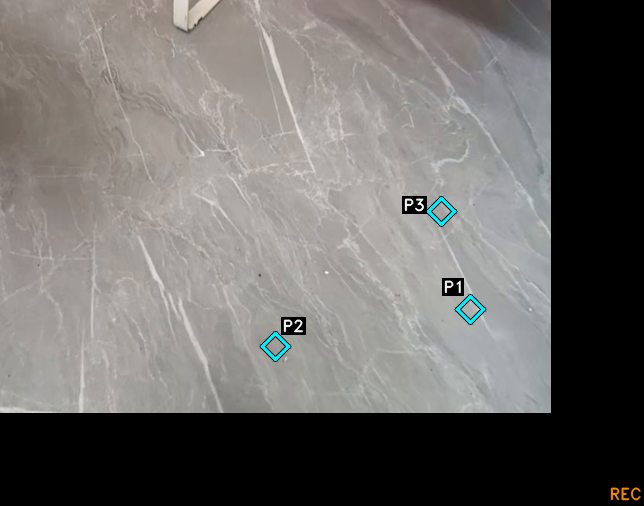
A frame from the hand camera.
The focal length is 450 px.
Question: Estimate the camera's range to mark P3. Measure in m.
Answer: 0.292m

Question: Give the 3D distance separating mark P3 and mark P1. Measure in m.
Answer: 0.060m

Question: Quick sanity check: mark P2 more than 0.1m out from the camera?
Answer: Yes

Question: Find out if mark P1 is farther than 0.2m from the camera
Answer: Yes

